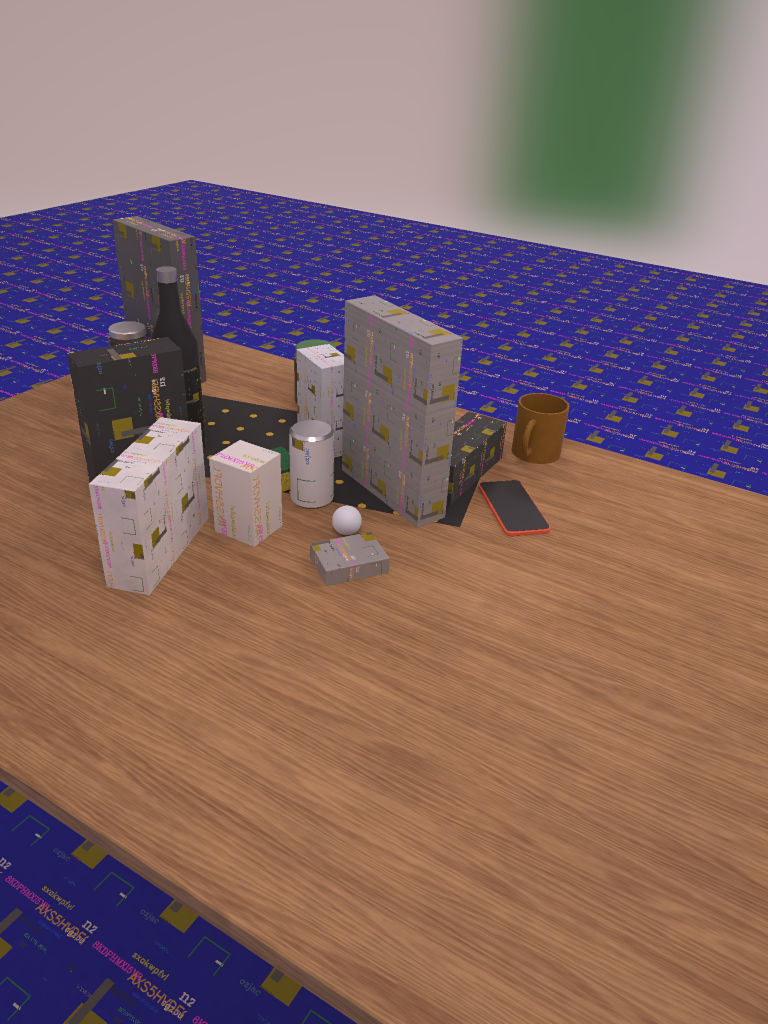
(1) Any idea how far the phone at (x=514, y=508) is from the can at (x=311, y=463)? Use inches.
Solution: 12.6 inches
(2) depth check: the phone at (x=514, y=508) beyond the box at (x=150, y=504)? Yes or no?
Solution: Yes
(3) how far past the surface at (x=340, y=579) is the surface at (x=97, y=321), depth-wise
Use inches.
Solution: 114.4 inches
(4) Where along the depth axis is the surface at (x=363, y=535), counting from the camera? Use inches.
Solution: 44.8 inches
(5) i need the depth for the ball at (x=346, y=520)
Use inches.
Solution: 45.5 inches
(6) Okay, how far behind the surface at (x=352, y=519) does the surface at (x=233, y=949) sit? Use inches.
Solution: 9.8 inches
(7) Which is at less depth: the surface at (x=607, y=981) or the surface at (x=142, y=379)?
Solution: The surface at (x=607, y=981)
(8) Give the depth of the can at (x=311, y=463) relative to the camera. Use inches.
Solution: 46.9 inches
